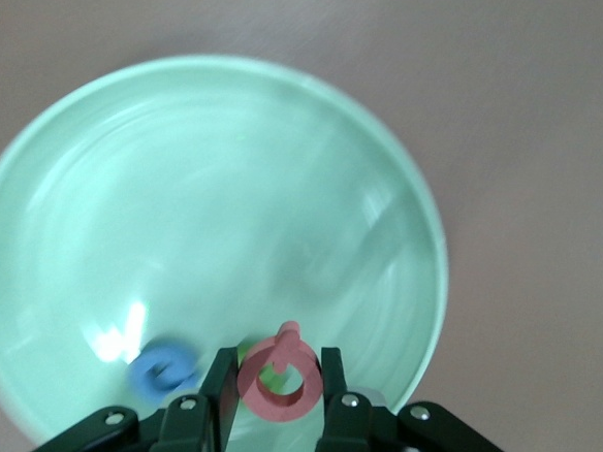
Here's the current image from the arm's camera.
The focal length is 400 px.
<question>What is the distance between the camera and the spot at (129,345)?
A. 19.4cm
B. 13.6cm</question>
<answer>A</answer>
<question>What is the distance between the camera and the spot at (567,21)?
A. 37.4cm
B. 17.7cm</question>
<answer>B</answer>
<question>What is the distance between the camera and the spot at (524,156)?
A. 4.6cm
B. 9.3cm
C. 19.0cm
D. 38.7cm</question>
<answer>C</answer>
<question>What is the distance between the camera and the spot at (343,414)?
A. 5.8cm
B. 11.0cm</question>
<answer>B</answer>
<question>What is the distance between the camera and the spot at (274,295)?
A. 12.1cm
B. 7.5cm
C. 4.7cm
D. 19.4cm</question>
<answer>D</answer>
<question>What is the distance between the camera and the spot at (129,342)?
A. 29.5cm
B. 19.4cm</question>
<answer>B</answer>
